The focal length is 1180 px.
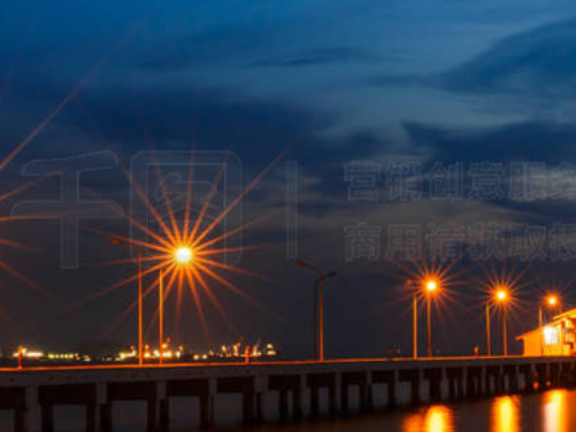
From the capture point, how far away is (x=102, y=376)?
165ft

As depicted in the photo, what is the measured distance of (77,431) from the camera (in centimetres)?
6578

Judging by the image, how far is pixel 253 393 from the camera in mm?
64744

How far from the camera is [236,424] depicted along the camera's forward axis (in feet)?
218

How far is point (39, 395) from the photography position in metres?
50.4

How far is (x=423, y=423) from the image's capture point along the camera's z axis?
66421 mm

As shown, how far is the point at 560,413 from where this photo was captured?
248ft

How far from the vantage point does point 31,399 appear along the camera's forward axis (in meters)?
45.7

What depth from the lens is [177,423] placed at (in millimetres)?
77429
